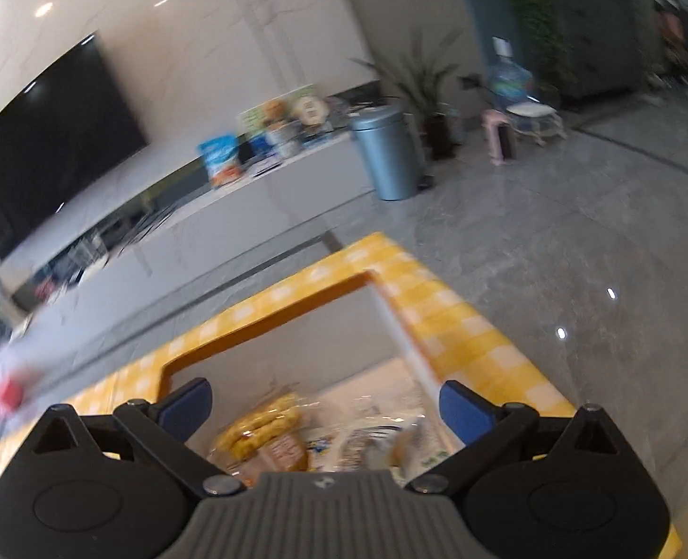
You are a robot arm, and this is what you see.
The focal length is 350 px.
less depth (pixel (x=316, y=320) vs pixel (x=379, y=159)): pixel (x=316, y=320)
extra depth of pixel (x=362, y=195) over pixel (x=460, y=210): 0.38 m
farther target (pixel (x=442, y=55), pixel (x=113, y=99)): pixel (x=442, y=55)
